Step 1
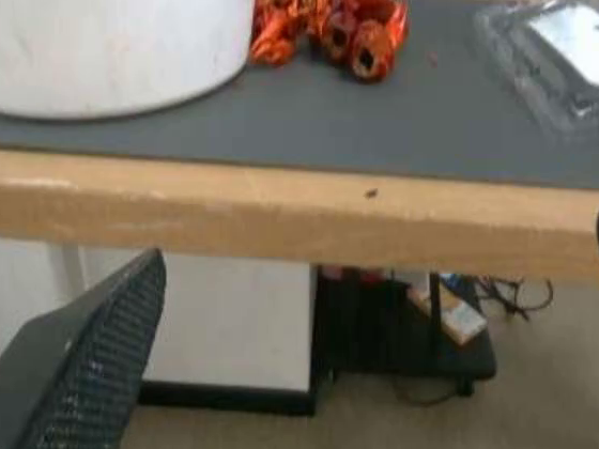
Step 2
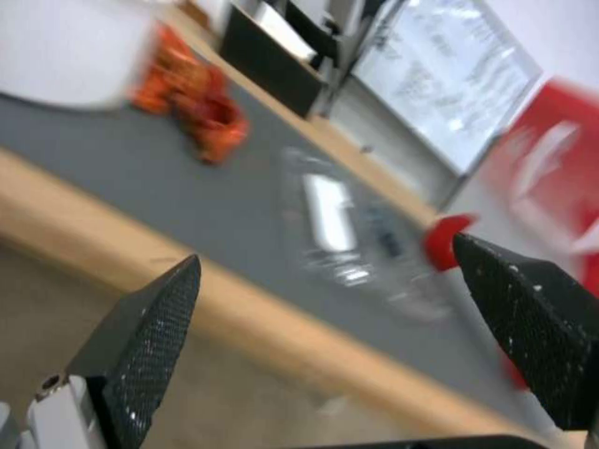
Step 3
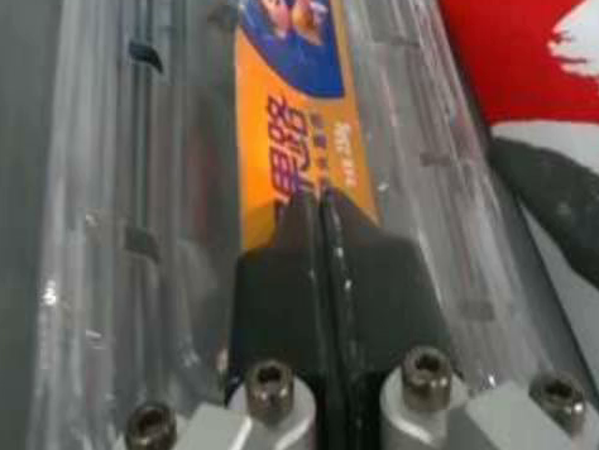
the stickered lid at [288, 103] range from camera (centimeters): 15.4
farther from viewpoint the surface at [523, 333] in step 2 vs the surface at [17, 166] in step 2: surface at [17, 166] in step 2
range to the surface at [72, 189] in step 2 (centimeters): 21.6
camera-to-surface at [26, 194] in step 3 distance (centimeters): 12.8
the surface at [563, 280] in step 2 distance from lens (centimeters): 8.1
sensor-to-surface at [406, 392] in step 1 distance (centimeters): 121.8
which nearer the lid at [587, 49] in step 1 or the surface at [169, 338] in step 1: lid at [587, 49] in step 1
